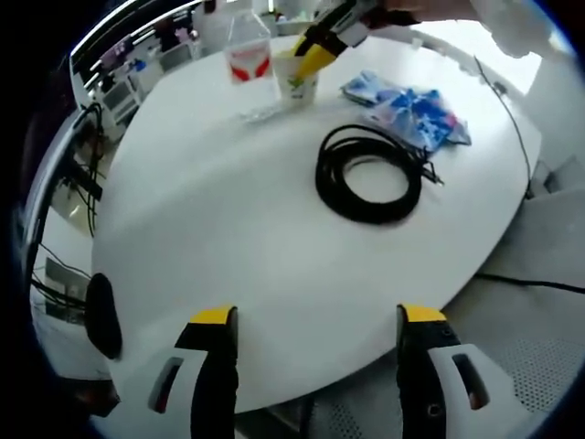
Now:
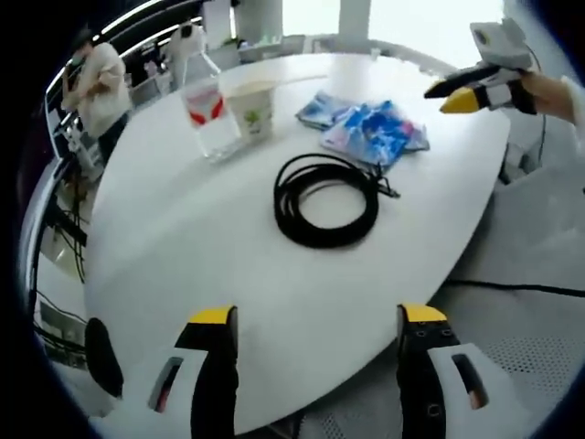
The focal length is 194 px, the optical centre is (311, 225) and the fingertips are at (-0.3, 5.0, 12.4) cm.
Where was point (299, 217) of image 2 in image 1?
[343, 185]
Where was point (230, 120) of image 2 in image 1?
[273, 82]
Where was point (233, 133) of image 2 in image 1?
[274, 95]
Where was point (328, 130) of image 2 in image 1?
[373, 107]
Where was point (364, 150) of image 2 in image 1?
[409, 133]
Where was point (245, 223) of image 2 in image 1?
[281, 186]
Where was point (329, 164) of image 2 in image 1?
[375, 139]
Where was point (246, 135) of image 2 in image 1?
[287, 99]
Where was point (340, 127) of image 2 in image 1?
[386, 106]
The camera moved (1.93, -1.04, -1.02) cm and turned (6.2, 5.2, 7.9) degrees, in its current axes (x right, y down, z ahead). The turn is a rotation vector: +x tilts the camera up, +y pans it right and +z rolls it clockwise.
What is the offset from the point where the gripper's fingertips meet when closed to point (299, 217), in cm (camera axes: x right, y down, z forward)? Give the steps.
Same point in image 1: (343, 185)
Lens distortion: small
Corrected for the turn = (343, 185) rotated by (-6.2, -5.2, -7.9) degrees = (321, 204)
Disparity in x = 321 − 299 = 22 px
Pixels from centre = 321 − 311 = 10 px
Depth = (focal length × move right − pixels from centre × move ahead) ÷ disparity = (194 × 1.93 − 10 × (-1.02)) ÷ 22 = (374.42 − (-10.2)) ÷ 22 = 384.62 ÷ 22 = 17.5 cm
Right of the camera = (x − centre x) × depth ÷ focal length = (299 − 311) × 17.5 ÷ 194 = -1.1 cm
Down from the camera = (y − centre y) × depth ÷ focal length = (217 − 225) × 17.5 ÷ 194 = -0.7 cm
Offset = (right, down, depth) − fingertips = (-1.1, -0.7, 17.5) − (-0.3, 5.0, 12.4) = (-0.8, -5.7, 5.1) cm
Between the fingers? no
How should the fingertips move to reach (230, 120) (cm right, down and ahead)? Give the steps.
Same point in image 1: (273, 82)
Lens distortion: too large to triangulate
Estimated depth ≈ 21.8 cm
Right of the camera ≈ -10.9 cm
Down from the camera ≈ -14.2 cm
Offset = (right, down, depth) − fingertips = (-10.9, -14.2, 21.8) − (-0.3, 5.0, 12.4) = (-10.6, -19.2, 9.4) cm
Between the fingers? no
